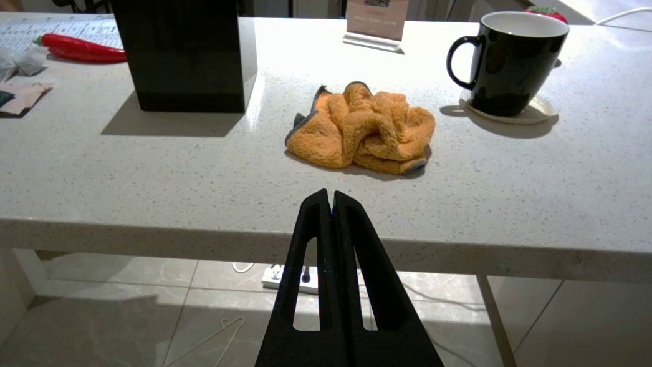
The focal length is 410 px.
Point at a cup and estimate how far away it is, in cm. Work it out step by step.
Position in the image: (510, 56)
Edges: (468, 35), (545, 81)
Apparent span = √((545 − 468)² + (81 − 35)²) = 90 px
True span ≈ 10.3 cm
Distance = focal length × true span ÷ apparent span = 410 × 10.3 ÷ 90 = 46.9 cm
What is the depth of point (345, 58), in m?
0.643
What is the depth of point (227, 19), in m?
0.427
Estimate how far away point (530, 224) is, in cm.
35.8
